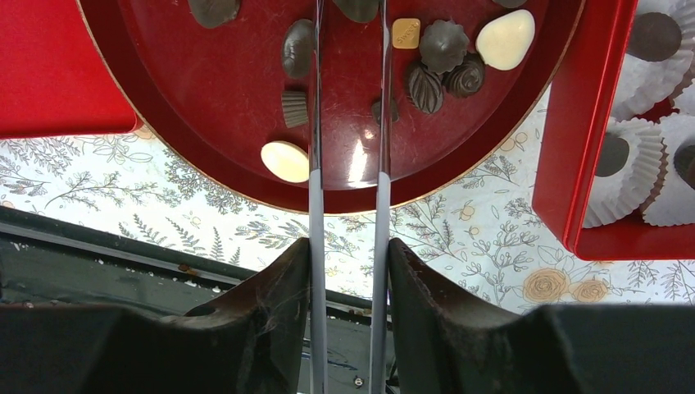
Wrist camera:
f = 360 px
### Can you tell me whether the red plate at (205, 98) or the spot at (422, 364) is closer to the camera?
The spot at (422, 364)

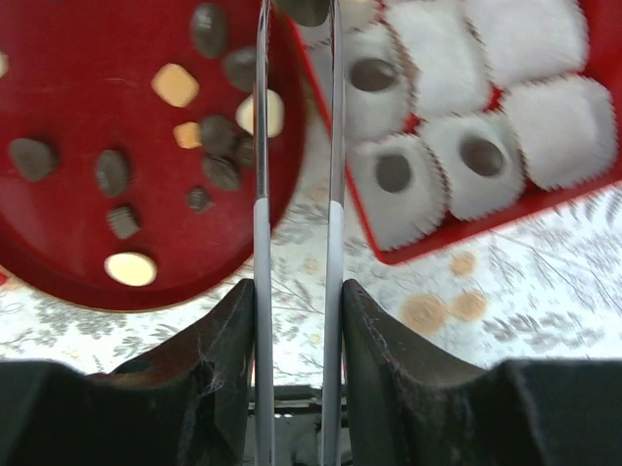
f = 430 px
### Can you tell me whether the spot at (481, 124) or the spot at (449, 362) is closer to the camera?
The spot at (449, 362)

